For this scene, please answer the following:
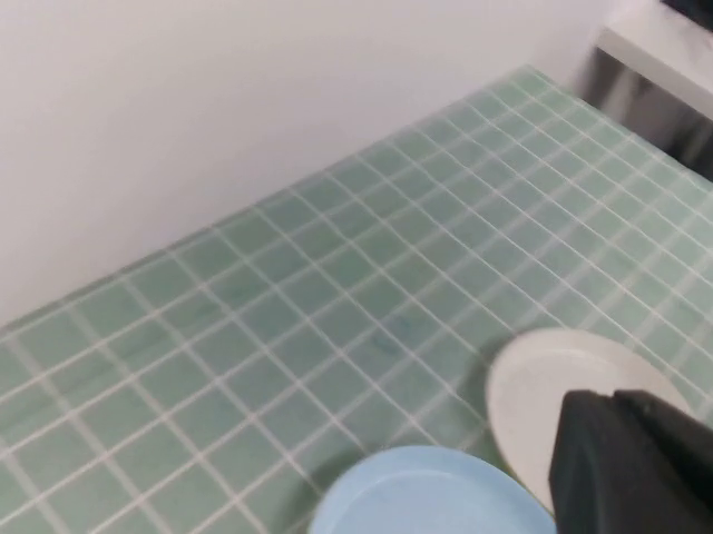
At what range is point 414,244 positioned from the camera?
661 mm

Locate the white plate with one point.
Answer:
(557, 388)

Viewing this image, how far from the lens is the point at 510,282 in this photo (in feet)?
2.101

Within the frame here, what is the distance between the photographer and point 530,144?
790 millimetres

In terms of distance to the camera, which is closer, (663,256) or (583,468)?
(583,468)

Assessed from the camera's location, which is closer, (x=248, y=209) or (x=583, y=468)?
(x=583, y=468)

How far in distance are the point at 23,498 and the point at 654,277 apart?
571 mm

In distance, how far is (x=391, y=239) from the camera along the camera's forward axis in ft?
2.168

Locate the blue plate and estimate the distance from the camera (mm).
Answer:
[429, 495], 481 mm

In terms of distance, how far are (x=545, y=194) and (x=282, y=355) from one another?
35.2cm

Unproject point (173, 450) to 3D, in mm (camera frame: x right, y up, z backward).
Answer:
(-134, -128, -493)

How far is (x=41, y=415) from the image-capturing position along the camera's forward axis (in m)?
0.499

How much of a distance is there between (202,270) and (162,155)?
0.124m

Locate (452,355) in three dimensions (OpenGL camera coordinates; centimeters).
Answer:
(8.0, -7.0, -57.5)

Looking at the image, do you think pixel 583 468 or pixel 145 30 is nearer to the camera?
pixel 583 468

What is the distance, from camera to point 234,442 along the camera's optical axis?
0.501m

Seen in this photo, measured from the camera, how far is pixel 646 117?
3.844 feet

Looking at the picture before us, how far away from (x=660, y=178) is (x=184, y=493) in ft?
1.987

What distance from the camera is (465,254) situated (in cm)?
65.9
